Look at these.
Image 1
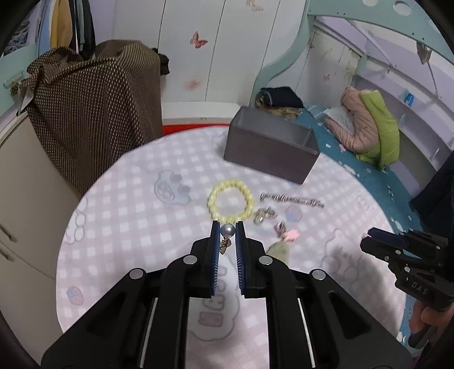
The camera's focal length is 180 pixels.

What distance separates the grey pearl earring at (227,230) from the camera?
~4.8 inches.
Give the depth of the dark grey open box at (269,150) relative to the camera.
~9.9 inches.
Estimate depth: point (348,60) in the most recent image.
~43.9 inches.
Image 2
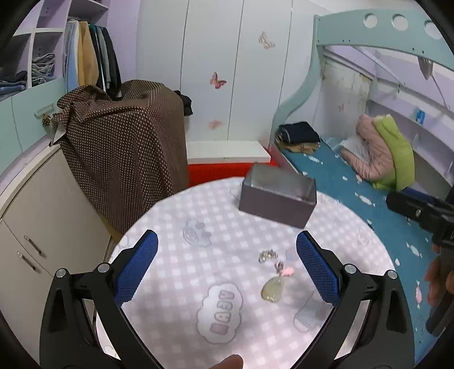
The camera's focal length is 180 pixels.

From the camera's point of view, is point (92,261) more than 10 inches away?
Yes.
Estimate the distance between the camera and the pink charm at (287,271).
~9.4 inches.
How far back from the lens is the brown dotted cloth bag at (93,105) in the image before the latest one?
~15.9 inches.
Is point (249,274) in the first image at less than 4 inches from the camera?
Yes.
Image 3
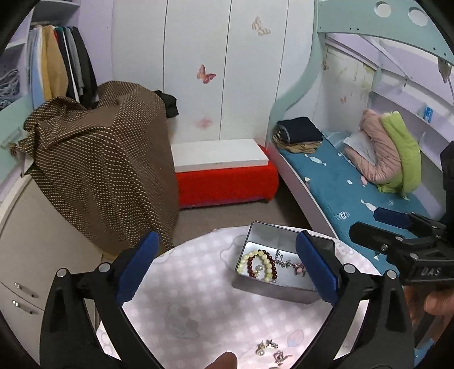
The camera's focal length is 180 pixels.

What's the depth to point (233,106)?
~45.0 inches.
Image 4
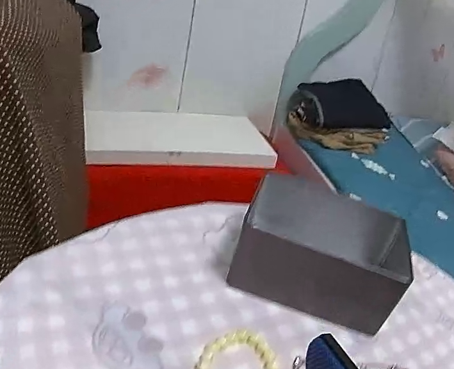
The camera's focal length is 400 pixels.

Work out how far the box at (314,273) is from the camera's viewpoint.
~11.5 inches.
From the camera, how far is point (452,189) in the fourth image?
~51.0 inches.
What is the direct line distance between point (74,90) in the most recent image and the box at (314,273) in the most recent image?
~29.9 inches.
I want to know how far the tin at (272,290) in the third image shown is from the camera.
~7.9 inches.
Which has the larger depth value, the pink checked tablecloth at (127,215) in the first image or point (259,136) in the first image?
Point (259,136) in the first image.
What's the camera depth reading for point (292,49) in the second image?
~40.0 inches.
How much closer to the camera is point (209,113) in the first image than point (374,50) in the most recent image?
13.6 inches.
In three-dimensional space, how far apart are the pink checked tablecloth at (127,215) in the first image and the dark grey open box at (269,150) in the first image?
~8.5 inches.
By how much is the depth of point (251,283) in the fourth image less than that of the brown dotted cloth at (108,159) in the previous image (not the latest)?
3.2 inches.
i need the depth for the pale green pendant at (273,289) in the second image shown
~8.3 inches.
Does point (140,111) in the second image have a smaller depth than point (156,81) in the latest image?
Yes.
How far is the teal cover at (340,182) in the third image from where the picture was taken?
~36.1 inches.
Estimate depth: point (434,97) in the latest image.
~64.4 inches.
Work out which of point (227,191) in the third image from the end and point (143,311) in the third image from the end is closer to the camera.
Point (143,311) in the third image from the end.
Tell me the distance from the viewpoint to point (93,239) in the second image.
~27.3 inches.
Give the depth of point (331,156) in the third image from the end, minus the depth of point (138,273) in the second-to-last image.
46.9 inches.
